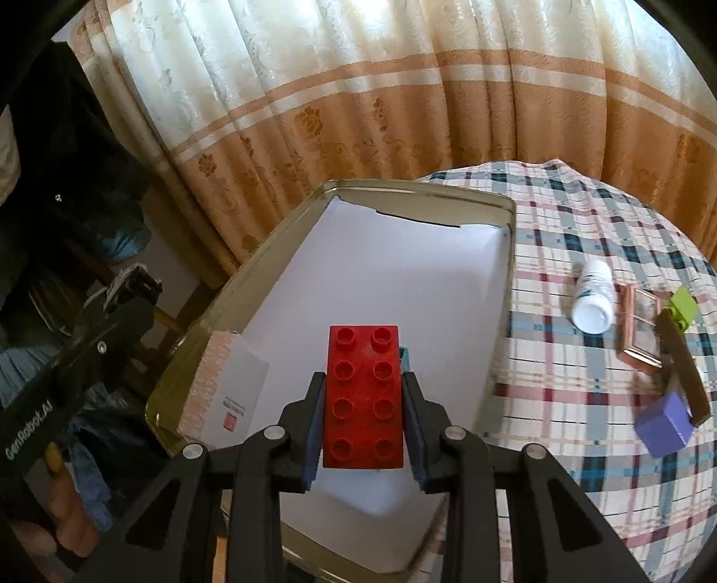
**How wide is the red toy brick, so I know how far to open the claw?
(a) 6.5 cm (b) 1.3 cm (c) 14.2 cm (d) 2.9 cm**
d

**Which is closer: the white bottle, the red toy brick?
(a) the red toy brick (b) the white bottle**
a

